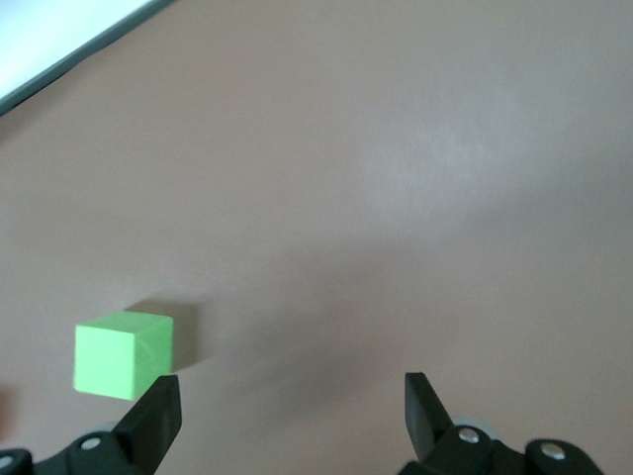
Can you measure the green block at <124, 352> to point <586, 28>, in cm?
48.7 cm.
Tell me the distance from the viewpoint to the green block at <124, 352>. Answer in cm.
33.8 cm.
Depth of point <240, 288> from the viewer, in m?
0.381 m.
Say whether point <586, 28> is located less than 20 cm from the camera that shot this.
No.
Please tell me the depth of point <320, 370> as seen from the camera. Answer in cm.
37.1 cm.
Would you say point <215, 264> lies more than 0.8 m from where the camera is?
No.
